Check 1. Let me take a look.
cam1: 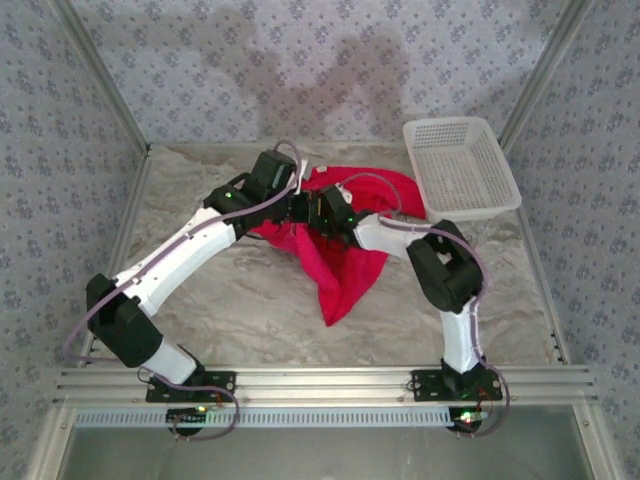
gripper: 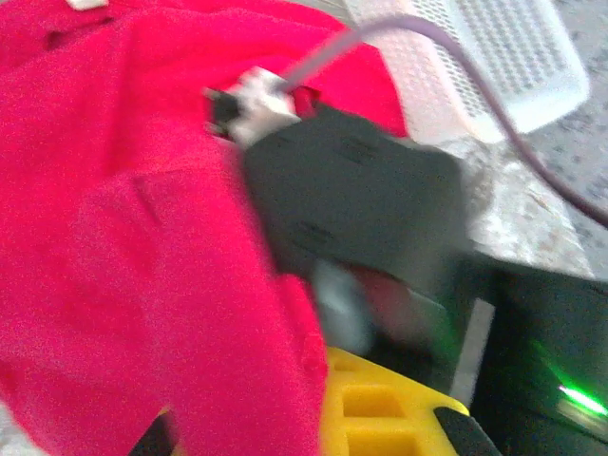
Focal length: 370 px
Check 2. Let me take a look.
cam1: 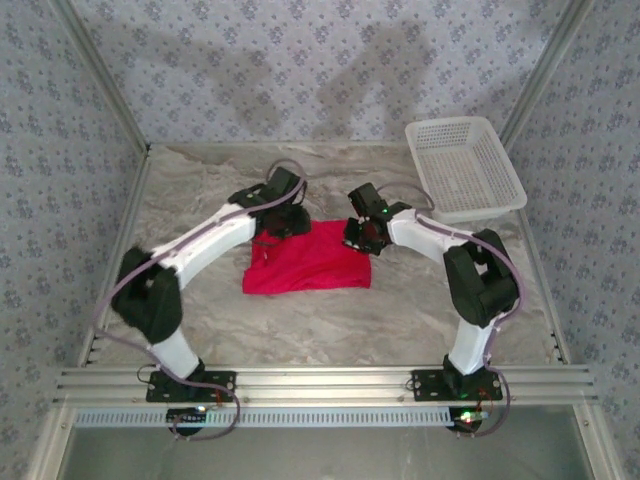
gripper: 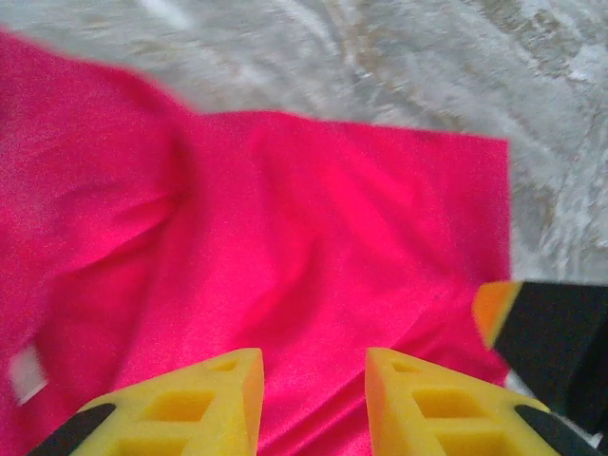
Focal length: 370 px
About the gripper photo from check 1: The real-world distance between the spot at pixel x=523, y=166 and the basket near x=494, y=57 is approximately 0.165m.
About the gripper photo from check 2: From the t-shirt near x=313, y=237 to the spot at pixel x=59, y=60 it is 0.154m.
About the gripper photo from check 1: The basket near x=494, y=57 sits 0.537m from the camera.
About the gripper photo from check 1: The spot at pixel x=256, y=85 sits 0.199m from the camera.
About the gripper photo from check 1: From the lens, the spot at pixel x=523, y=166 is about 0.548m away.
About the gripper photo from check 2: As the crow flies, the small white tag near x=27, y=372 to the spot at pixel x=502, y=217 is 0.285m.
